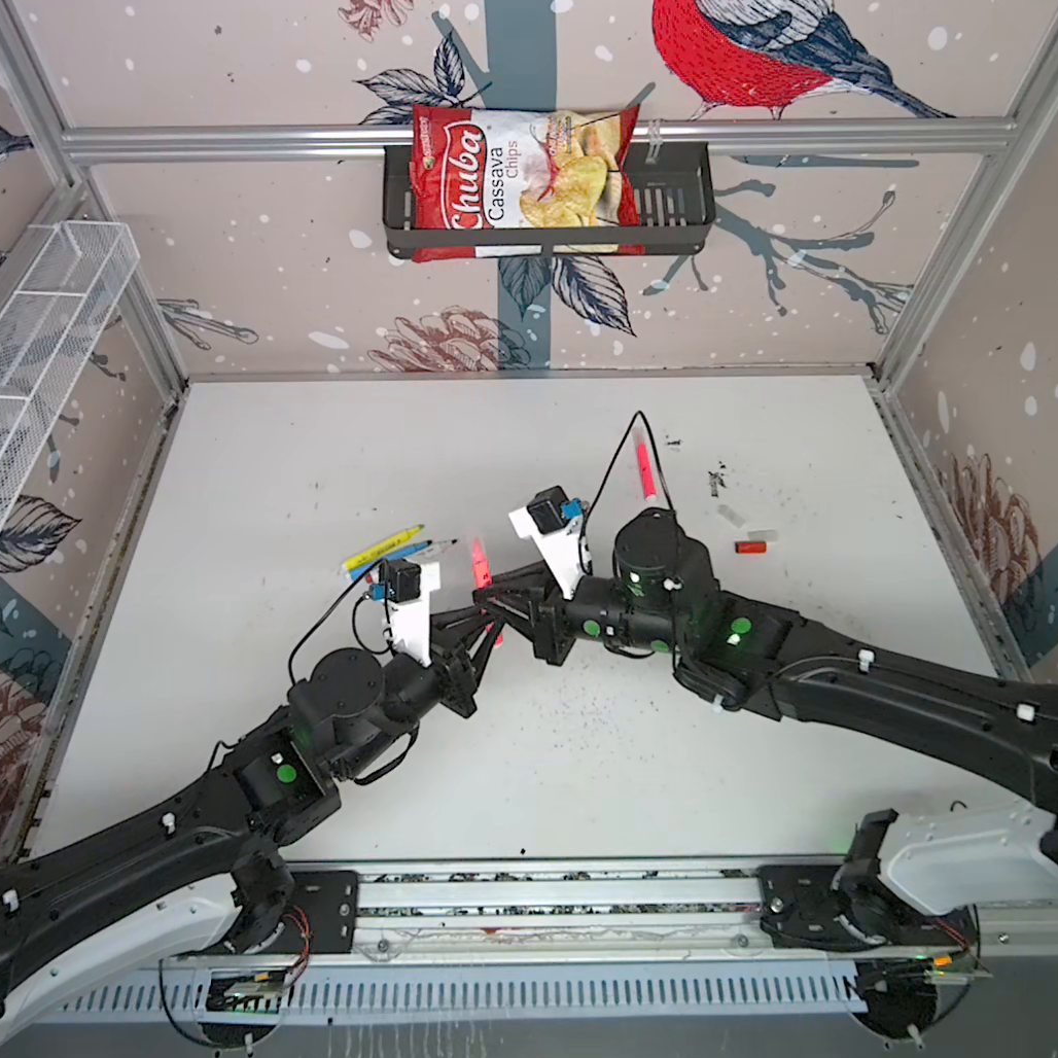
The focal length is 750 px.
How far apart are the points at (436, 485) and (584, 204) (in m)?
0.445
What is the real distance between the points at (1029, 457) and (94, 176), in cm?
126.1
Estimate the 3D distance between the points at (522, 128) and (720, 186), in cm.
32.6
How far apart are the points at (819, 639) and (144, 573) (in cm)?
85.3
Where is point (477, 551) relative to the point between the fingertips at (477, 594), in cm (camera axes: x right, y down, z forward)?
0.1, -4.6, -2.5
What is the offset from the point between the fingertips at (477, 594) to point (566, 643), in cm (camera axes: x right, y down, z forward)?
8.2, 3.3, -5.6
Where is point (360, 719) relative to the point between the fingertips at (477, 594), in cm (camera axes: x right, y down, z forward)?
-8.4, 6.0, -16.6
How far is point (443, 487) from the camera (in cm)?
109.0
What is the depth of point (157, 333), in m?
1.207
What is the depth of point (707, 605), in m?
0.599
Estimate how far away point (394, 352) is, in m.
1.249
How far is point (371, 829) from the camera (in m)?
0.824
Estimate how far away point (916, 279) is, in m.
1.131
